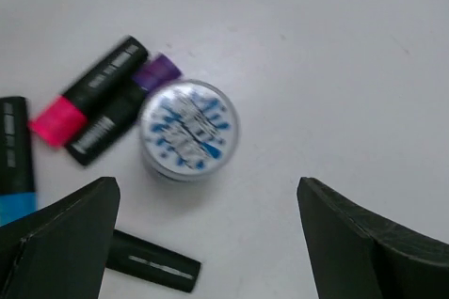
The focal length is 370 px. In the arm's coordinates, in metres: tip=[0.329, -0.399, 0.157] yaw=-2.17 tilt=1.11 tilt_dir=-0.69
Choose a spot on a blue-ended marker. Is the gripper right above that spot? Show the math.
Blue-ended marker: pixel (14, 169)
Spot straight below the gripper: (180, 203)
Offset right in the picture ~ -0.118 m
Offset up in the picture ~ 0.022 m
Picture right, in the arm's axes = (cos(yaw), sin(yaw)) = (cos(-2.17), sin(-2.17)) = (-0.564, -0.826)
Picture up, in the arm's axes = (-sin(yaw), cos(yaw)) = (0.826, -0.564)
Move = offset right * picture right + offset up * picture up = -0.118 * (-0.564, -0.826) + 0.022 * (0.826, -0.564) = (0.085, 0.085) m
Target = tip + move = (0.329, -0.399) + (0.085, 0.085) = (0.414, -0.314) m
Length of the move = sqrt(0.085**2 + 0.085**2) = 0.120 m
Lined up (within 0.02 m)? 0.120 >= 0.02, so no
